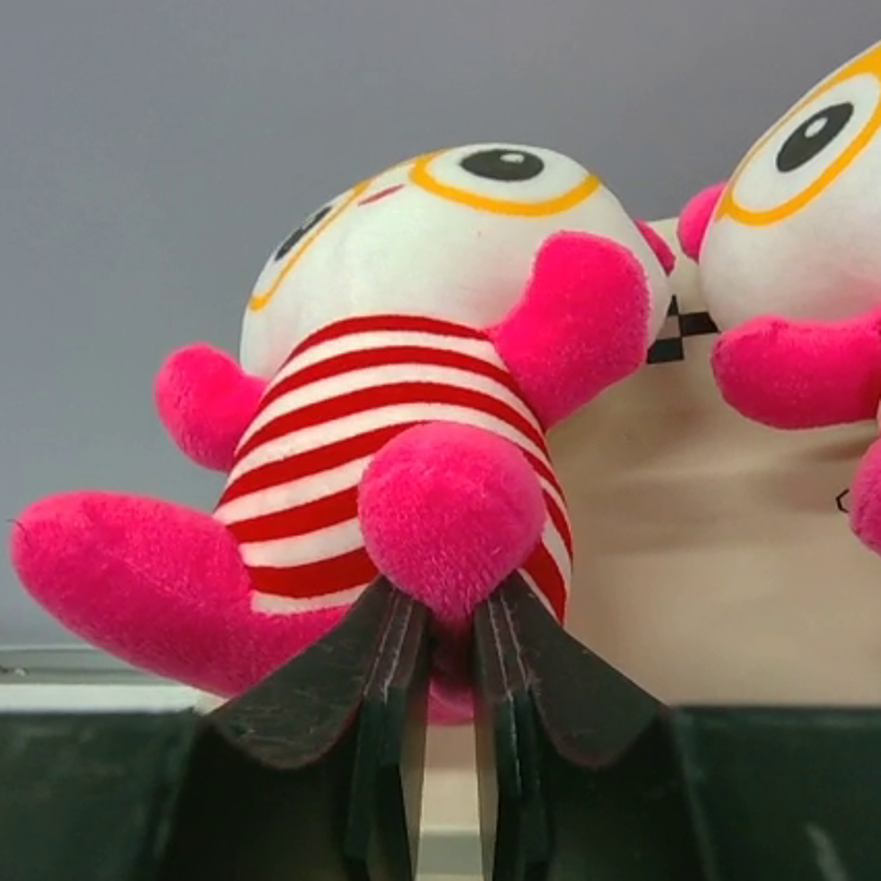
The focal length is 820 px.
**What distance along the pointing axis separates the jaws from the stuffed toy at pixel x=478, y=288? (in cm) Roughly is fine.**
7 centimetres

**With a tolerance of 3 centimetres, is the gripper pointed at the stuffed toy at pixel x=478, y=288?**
yes

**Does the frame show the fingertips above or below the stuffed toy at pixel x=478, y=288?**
below

